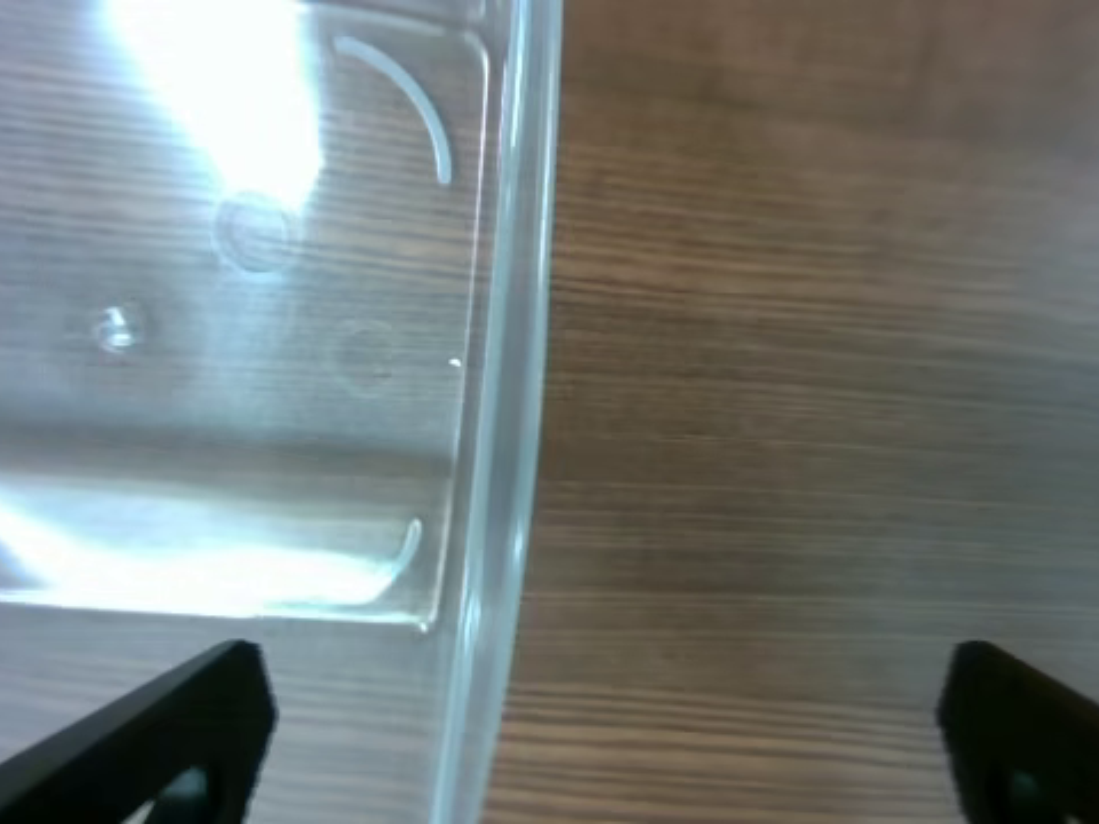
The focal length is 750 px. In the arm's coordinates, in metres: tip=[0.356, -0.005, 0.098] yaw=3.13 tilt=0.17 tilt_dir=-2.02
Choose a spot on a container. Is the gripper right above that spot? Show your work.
Container: at (216, 186)
Going straight down, the gripper lands at: (579, 416)
Error right in the image ≈ -0.087 m
Error up in the image ≈ 0.059 m
Image right, in the arm's axes = (cos(yaw), sin(yaw)) = (cos(3.13), sin(3.13)) = (-1.000, 0.012)
Image up, in the arm's axes = (-sin(yaw), cos(yaw)) = (-0.012, -1.000)
Move = error right × image right + error up × image up = -0.087 × (-1.000, 0.012) + 0.059 × (-0.012, -1.000) = (0.086, -0.060) m
Target = tip + move = (0.356, -0.005) + (0.086, -0.060) = (0.442, -0.065) m
Distance to move = √(0.086² + (-0.060)²) = 0.105 m
Lined up (within 0.02 m)? 0.105 ≥ 0.02, so no
